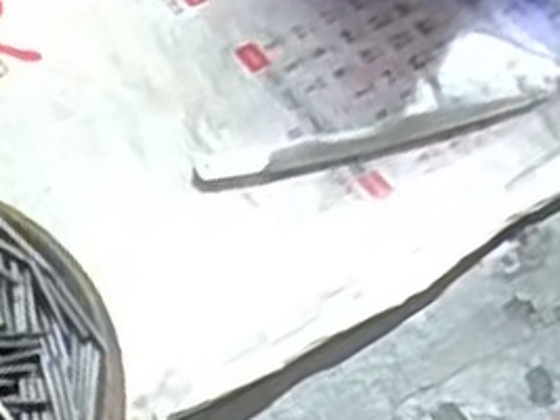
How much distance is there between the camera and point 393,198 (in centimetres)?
37.6

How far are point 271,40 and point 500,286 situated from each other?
97mm

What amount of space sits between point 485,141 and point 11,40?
13.5 centimetres

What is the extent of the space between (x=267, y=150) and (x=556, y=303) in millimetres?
86

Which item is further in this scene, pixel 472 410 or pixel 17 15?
pixel 17 15

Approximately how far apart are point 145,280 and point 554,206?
4.62 inches

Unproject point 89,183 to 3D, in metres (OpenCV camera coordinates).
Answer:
(-0.050, -0.007, 0.360)

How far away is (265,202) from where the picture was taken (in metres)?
0.37

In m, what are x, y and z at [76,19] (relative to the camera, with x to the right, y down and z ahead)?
(-0.058, -0.054, 0.394)

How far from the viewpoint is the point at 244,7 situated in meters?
0.41

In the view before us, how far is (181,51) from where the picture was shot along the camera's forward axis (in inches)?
15.49

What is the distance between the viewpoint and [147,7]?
15.80 inches

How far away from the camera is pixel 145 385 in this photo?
0.33 m

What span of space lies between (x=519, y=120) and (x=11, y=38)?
0.477 ft

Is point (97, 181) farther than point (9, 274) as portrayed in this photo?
Yes

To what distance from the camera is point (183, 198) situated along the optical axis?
363 millimetres

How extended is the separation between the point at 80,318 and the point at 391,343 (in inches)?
3.23

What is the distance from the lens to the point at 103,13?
0.40 m

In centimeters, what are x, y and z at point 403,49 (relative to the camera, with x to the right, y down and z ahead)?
(3.6, -4.6, 40.9)

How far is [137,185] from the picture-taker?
36.3 centimetres
